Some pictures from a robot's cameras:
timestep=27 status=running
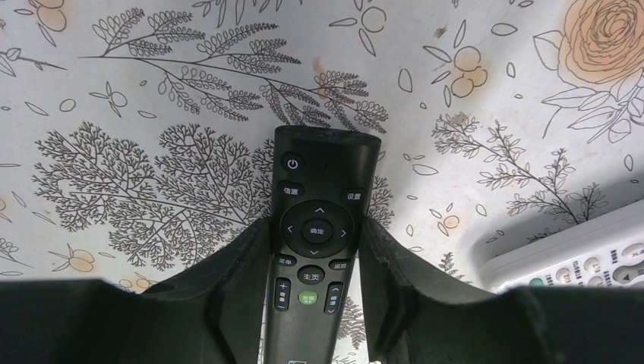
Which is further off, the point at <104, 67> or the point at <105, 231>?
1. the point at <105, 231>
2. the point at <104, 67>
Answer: 1
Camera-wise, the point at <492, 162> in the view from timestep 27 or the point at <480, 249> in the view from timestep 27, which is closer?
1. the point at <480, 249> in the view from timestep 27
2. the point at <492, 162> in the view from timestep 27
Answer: 2
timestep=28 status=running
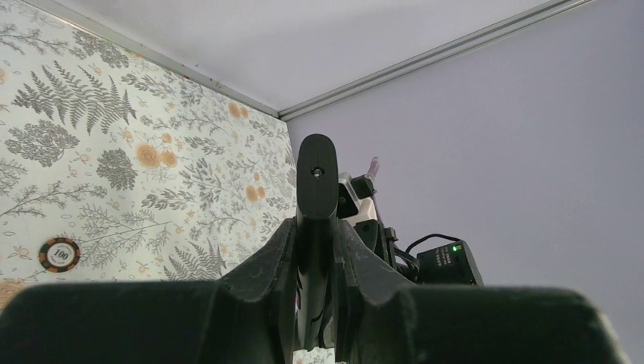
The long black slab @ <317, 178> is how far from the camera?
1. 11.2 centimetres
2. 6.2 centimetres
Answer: 1
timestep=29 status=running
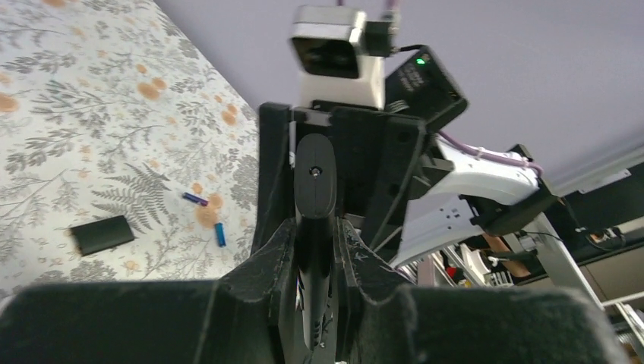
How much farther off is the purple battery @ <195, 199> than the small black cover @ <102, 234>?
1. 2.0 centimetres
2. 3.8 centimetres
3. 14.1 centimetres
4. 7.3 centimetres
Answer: 3
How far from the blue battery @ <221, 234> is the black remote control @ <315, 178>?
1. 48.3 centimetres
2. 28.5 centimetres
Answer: 1
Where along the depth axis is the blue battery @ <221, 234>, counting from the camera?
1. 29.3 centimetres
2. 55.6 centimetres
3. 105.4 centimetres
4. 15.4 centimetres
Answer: 2
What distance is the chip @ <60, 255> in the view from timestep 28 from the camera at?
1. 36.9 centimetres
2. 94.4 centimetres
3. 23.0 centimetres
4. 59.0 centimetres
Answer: 1
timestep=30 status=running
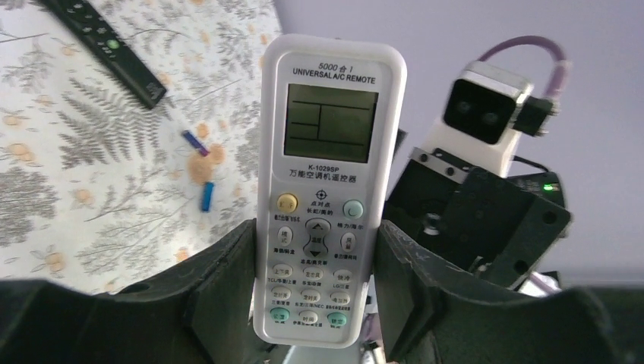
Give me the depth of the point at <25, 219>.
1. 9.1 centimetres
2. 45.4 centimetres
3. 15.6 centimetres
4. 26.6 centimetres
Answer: 4
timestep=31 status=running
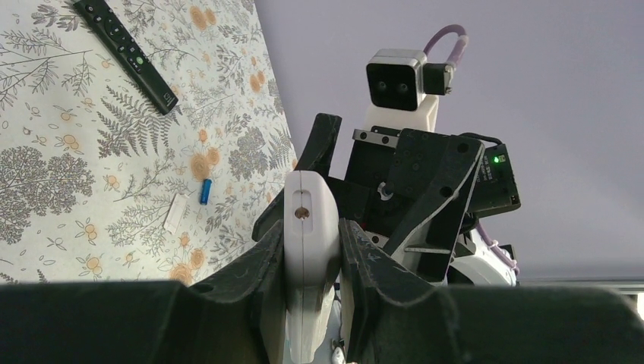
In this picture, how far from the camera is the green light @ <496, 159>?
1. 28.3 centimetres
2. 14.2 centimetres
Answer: 1
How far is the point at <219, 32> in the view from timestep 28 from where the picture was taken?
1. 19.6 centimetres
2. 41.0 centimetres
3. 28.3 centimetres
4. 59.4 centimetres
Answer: 4
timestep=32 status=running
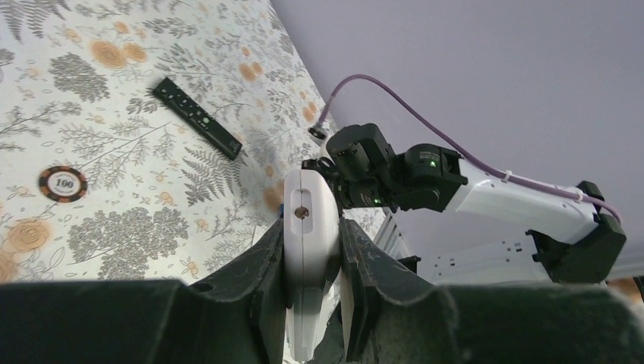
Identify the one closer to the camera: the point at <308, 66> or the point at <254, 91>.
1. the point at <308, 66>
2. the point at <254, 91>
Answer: 2
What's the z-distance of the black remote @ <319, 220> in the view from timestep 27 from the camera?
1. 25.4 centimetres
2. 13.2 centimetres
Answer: 2
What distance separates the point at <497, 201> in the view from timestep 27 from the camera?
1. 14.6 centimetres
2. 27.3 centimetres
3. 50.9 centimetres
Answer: 1
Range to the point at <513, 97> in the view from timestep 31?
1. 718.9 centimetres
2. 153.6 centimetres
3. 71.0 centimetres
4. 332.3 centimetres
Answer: 3
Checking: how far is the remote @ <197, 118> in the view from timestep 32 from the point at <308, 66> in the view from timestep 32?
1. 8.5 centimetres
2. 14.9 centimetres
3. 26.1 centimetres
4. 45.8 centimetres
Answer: 4
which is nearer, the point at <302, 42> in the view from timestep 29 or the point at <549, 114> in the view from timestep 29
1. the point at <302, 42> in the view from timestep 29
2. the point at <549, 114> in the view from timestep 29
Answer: 1
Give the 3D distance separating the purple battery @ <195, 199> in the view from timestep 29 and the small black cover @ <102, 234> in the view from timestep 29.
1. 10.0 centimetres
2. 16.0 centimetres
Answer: 2
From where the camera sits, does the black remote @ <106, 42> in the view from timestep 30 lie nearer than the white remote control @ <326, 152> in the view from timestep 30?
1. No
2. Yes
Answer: 1
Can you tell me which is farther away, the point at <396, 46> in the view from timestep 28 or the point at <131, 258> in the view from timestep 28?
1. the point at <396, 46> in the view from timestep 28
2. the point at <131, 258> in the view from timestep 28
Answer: 1
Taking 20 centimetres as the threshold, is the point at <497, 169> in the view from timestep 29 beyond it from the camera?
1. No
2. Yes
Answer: 2
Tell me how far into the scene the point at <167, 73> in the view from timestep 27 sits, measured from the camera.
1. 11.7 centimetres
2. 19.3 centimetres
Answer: 1
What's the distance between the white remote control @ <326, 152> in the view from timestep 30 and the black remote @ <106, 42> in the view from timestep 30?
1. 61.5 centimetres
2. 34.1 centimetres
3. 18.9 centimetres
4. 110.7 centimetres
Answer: 2
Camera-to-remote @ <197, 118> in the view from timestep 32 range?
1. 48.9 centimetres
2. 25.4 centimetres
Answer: 1
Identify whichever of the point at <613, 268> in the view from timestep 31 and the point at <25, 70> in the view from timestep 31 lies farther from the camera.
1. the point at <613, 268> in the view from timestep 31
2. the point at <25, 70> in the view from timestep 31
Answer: 1
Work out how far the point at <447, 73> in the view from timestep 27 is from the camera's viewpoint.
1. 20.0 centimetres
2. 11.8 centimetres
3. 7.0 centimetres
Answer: 2
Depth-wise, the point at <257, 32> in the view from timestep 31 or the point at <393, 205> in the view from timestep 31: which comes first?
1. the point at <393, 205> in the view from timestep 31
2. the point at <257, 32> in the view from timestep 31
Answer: 1
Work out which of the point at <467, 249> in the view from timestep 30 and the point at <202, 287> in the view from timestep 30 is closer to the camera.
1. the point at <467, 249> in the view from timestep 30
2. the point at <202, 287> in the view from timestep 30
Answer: 2
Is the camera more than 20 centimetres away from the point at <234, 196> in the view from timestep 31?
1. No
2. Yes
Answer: 2
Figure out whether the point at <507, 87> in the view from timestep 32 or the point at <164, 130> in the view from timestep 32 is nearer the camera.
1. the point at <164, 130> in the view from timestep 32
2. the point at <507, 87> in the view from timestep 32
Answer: 1
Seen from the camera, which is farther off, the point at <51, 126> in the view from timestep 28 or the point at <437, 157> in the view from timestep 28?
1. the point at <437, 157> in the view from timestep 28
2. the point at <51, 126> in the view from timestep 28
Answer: 1
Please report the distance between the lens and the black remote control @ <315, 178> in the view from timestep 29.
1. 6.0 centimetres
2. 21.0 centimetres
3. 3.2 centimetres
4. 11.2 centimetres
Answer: 4
